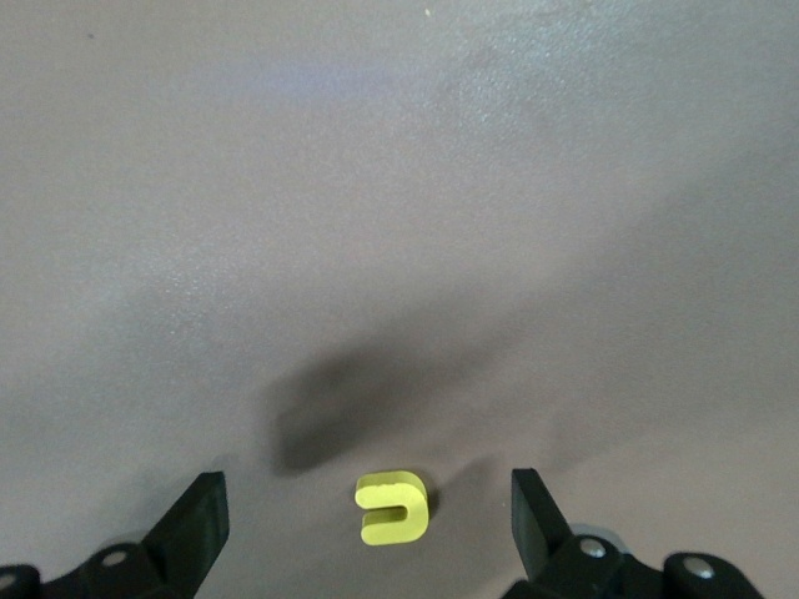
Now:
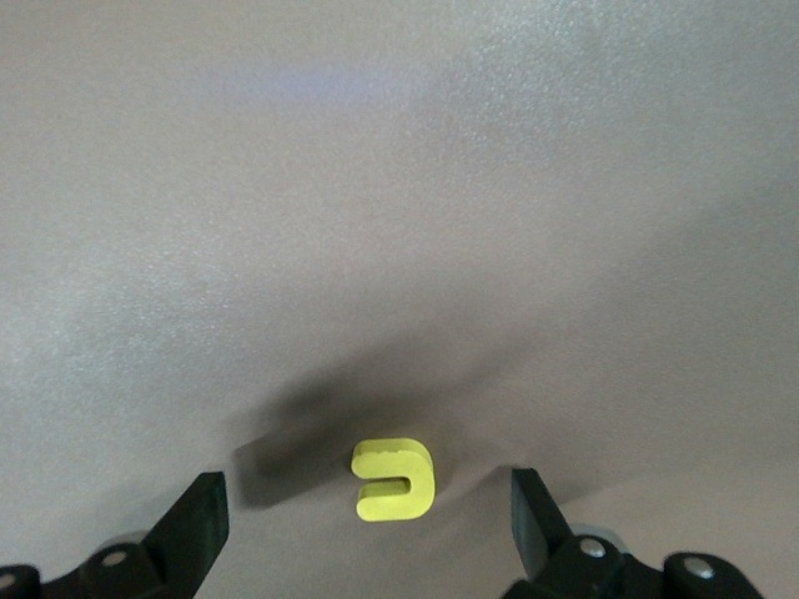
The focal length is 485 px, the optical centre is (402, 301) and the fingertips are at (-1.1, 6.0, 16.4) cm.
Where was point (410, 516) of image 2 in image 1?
[407, 539]
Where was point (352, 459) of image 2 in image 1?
[356, 491]
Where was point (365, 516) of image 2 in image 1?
[368, 541]
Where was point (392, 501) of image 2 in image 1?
[391, 527]
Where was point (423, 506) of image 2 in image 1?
[419, 530]
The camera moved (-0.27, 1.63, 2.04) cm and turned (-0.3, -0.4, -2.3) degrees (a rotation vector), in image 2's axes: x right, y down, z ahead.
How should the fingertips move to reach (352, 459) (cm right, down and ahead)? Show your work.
Match in image 1: (356, 491)
Lens distortion: small
Corrected for the turn = (356, 491) rotated by (0.3, 0.4, 2.3) degrees = (352, 486)
Shift in y = 486 − 459 = 27 px
Pixels from centre = 486 − 301 = 185 px
Depth = (focal length × move down − pixels from centre × move ahead) / shift = (485 × 1.63 − 185 × 2.04) / 27 = (790.55 − 377.4) / 27 = 413.15 / 27 = 15.3 cm
Right of the camera = (x − centre x) × depth / focal length = (352 − 402) × 15.3 / 485 = -1.6 cm
Down from the camera = (y − centre y) × depth / focal length = (459 − 301) × 15.3 / 485 = 5.0 cm
Offset = (right, down, depth) − fingertips = (-1.6, 5.0, 15.3) − (-1.1, 6.0, 16.4) = (-0.5, -1.0, -1.1) cm
Is that point where the fingertips would close? maybe
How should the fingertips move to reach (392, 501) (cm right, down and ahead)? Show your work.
Match in image 1: (391, 527)
Lens distortion: small
Corrected for the turn = (391, 527) rotated by (0.3, 0.4, 2.3) degrees = (385, 523)
Shift in y = 523 − 501 = 22 px
Pixels from centre = 523 − 301 = 222 px
Depth = (focal length × move down − pixels from centre × move ahead) / shift = (485 × 1.63 − 222 × 2.04) / 22 = (790.55 − 452.88) / 22 = 337.67 / 22 = 15.3 cm
Right of the camera = (x − centre x) × depth / focal length = (392 − 402) × 15.3 / 485 = -0.3 cm
Down from the camera = (y − centre y) × depth / focal length = (501 − 301) × 15.3 / 485 = 6.3 cm
Offset = (right, down, depth) − fingertips = (-0.3, 6.3, 15.3) − (-1.1, 6.0, 16.4) = (0.8, 0.3, -1.1) cm
Is that point where the fingertips would close? yes
